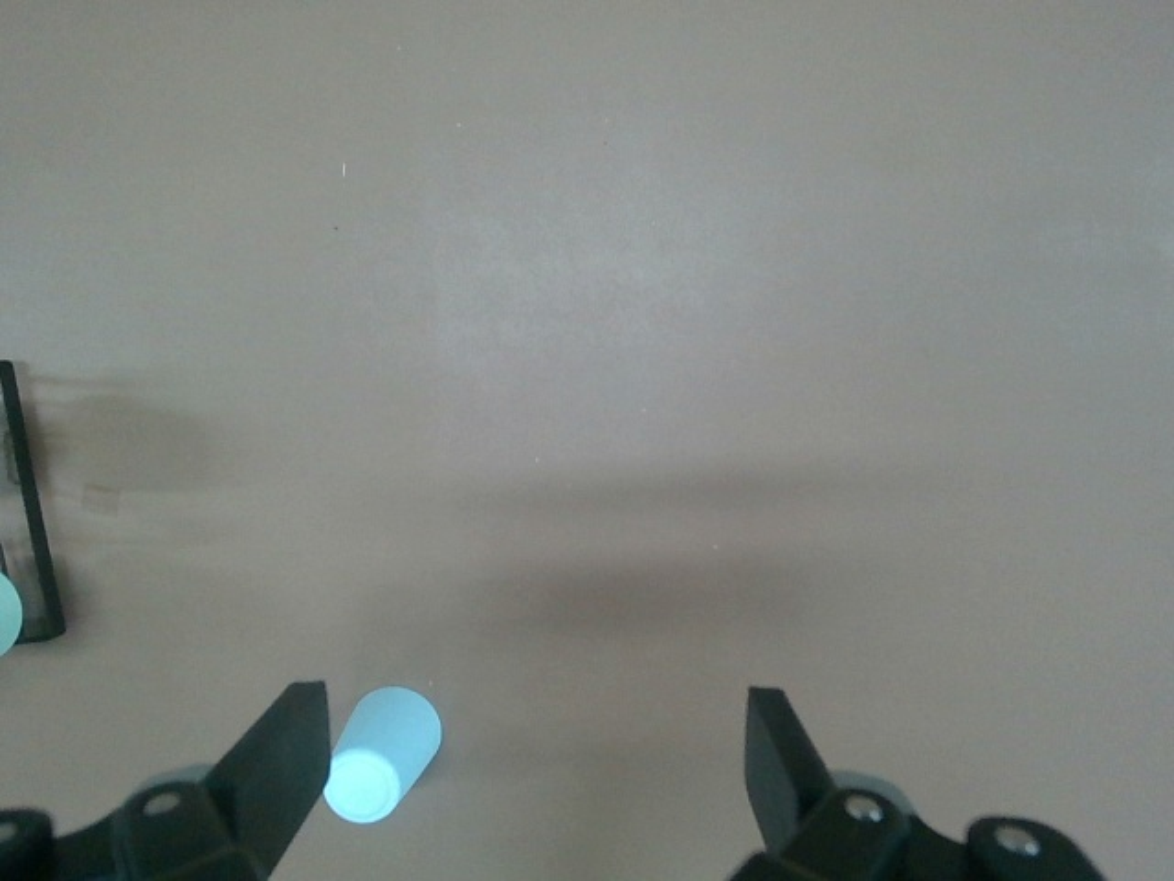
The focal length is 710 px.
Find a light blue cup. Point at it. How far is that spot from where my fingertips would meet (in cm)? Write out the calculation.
Where the fingertips would meet: pixel (544, 702), depth ~ 16.4 cm
Light blue cup: pixel (389, 742), depth ~ 51.5 cm
Ahead = object depth - fingertip depth = 51.5 - 16.4 = 35.1 cm
Right of the fingertips ~ -13.6 cm
Down from the fingertips ~ 15.8 cm
Distance = sqrt(ahead**2 + right**2 + down**2) = sqrt(35.1**2 + (-13.6)**2 + 15.8**2) = 40.8 cm
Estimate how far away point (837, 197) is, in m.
0.523
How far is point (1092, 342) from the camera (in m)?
0.529
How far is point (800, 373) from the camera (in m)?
0.539
